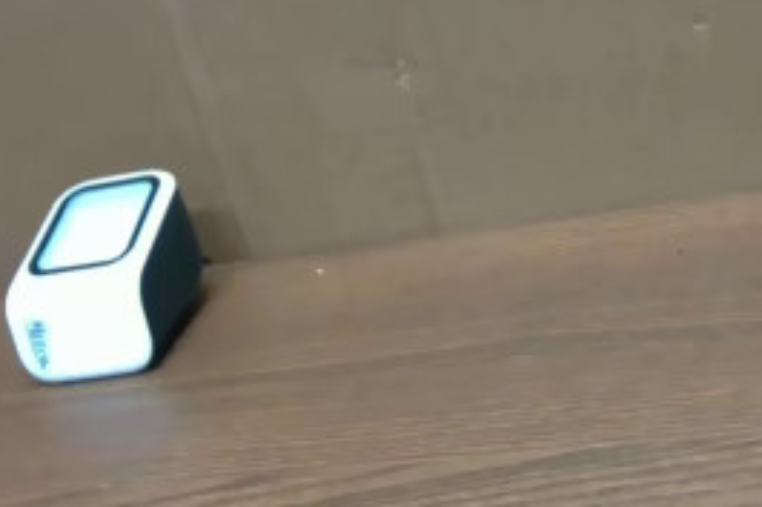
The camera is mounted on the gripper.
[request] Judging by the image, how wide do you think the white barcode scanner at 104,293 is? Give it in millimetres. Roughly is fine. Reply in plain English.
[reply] Best guess: 122 mm.
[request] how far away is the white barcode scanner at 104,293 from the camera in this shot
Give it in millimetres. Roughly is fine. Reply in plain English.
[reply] The camera is 543 mm from the white barcode scanner at 104,293.
